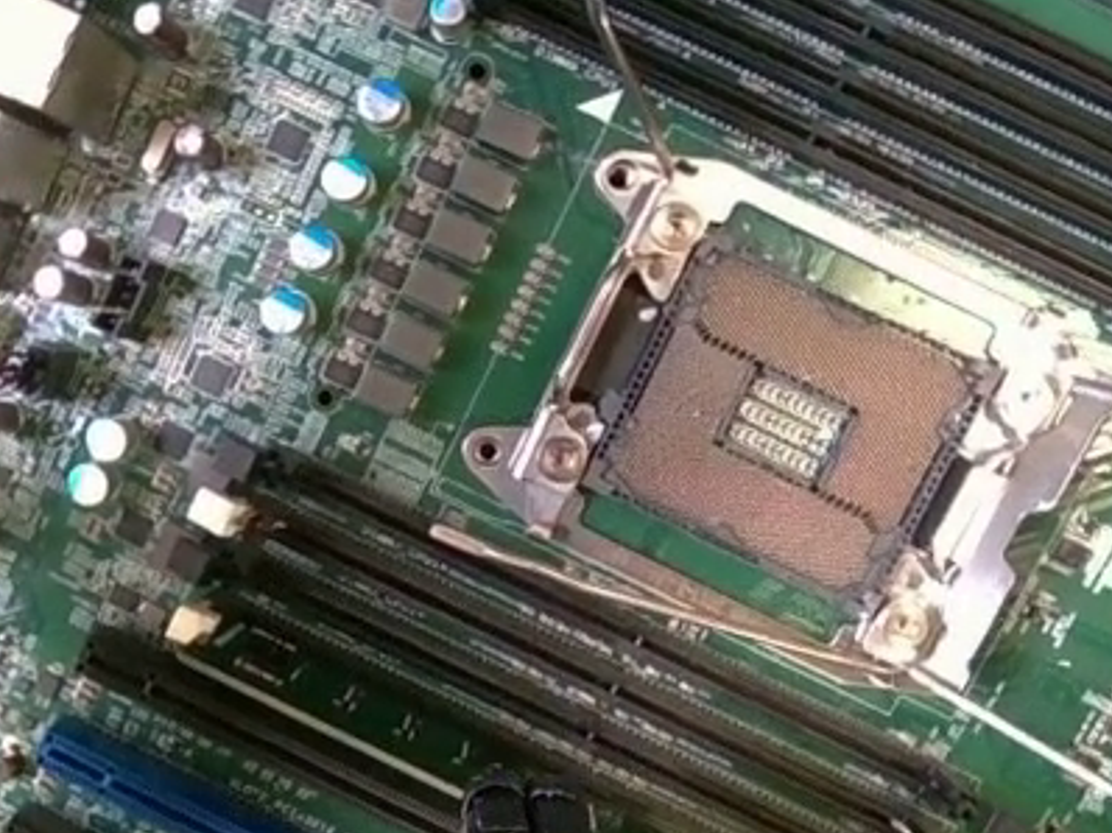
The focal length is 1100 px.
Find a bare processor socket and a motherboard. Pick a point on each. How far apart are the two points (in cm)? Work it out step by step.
Bare processor socket: at (797, 406), depth ≈ 20.1 cm
Motherboard: at (250, 166), depth ≈ 20.6 cm
Offset in the image plane ≈ 11.1 cm
Depth offset = 20.6 - 20.1 = 0.5 cm
Straight-line distance = sqrt(offset in the image plane^2 + depth offset^2) = sqrt(11.1^2 + 0.5^2) = 11.1 cm
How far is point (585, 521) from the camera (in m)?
0.206
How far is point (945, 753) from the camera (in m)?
0.206
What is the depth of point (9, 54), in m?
0.178
